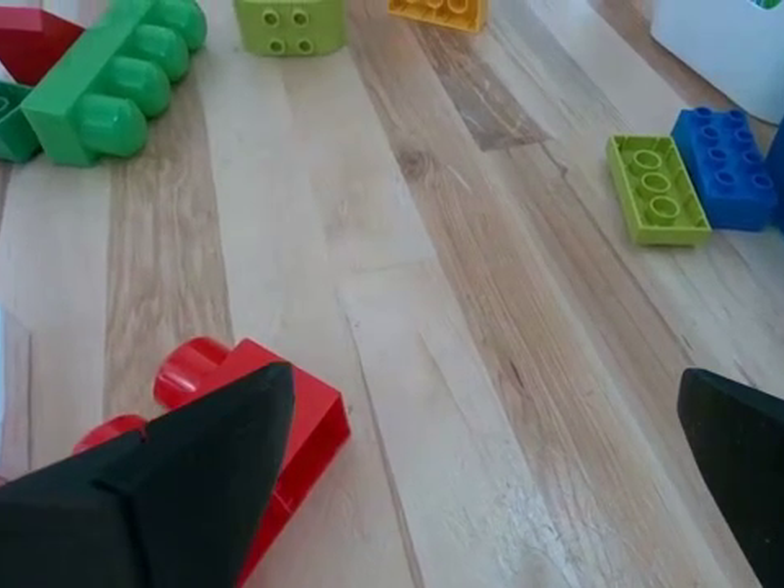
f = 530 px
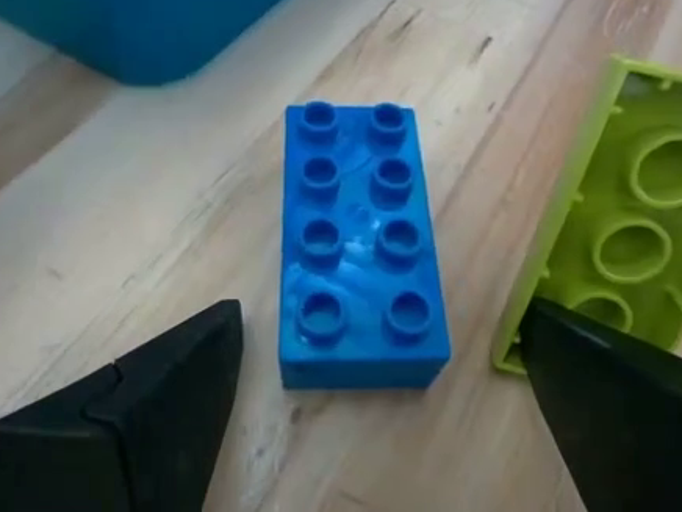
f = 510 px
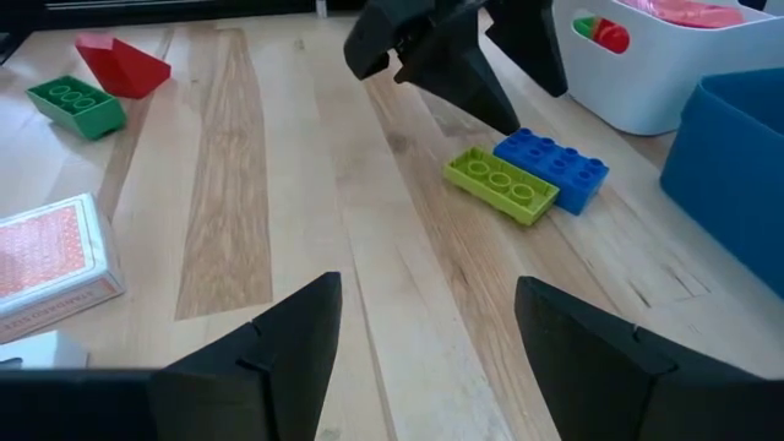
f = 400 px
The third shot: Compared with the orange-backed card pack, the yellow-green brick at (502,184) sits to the right in the photo.
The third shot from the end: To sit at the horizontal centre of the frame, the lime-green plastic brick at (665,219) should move left.
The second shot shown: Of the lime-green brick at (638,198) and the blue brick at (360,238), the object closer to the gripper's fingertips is the blue brick.
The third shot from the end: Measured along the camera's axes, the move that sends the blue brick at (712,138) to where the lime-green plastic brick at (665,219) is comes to 3.2 cm left, 4.2 cm down and 2.0 cm back.
